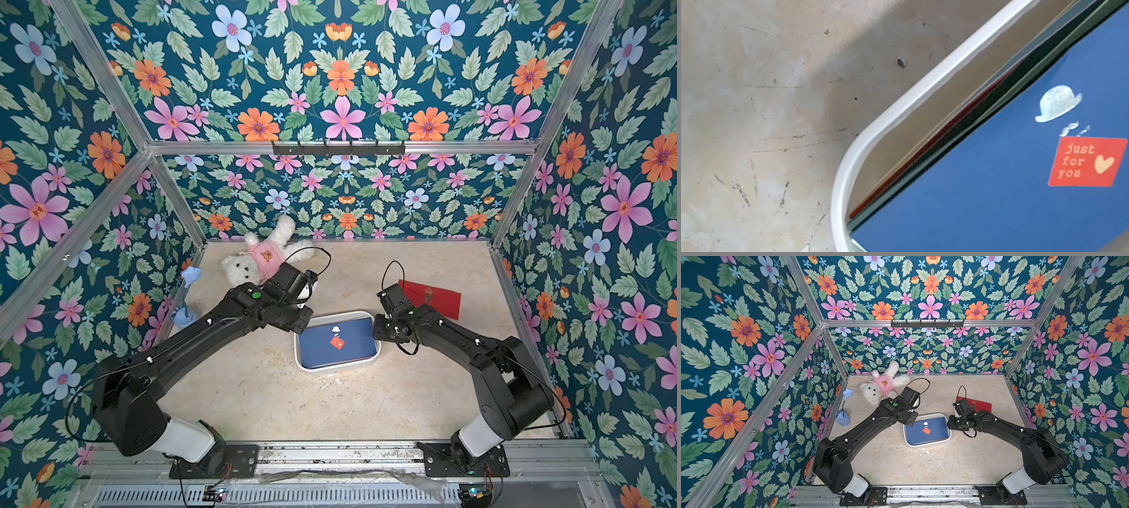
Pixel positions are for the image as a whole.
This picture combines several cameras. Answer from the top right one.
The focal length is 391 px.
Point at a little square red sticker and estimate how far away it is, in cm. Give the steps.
Location: (1087, 162)
Edges: (1087, 186), (1089, 138)
Size in pixels = sqrt((1089 - 1087)^2 + (186 - 138)^2) = 48 px
Real size ≈ 2.5 cm
Distance = focal length * real size / size in pixels = 391 * 2.5 / 48 = 20.4 cm
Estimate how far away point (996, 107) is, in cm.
18.7
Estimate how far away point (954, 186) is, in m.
0.19
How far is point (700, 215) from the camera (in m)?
0.26
